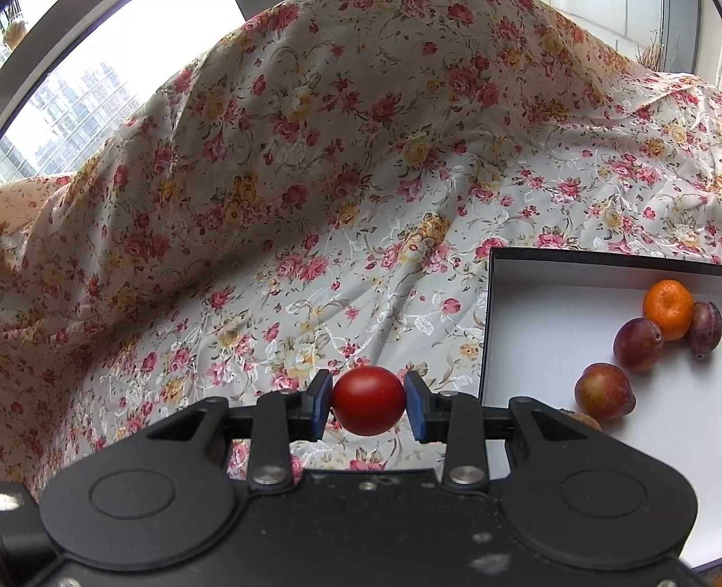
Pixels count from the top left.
the surface at (447, 68) distance to camera: 252mm
range the surface at (351, 411) to the surface at (637, 154): 393mm
farther of the surface at (94, 320) and the surface at (637, 154): The surface at (94, 320)
greater camera distance (the surface at (351, 411), the surface at (403, 584)): The surface at (351, 411)
the surface at (639, 160) observed depth: 258mm
